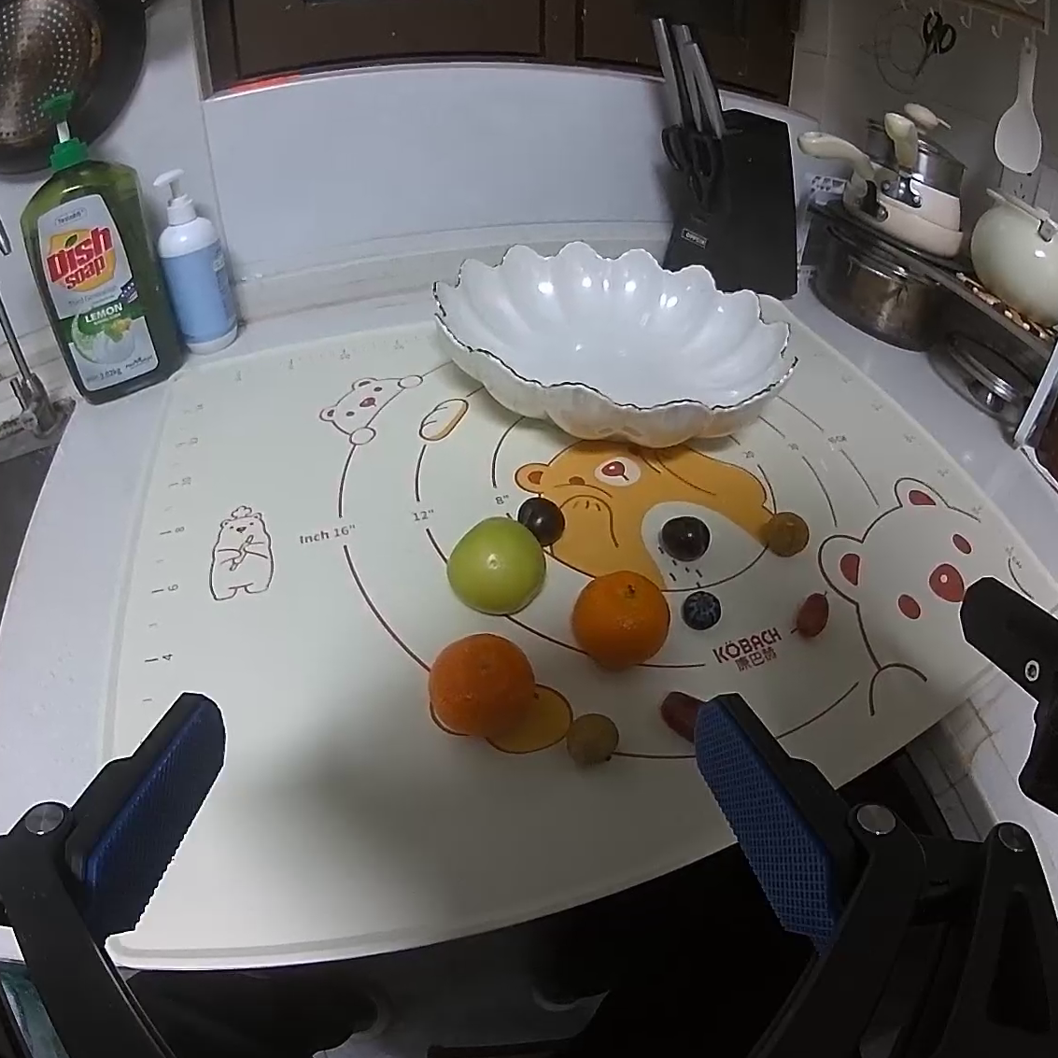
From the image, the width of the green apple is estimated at five centimetres.
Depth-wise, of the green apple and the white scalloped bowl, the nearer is the green apple.
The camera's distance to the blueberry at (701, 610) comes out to twenty-eight centimetres.
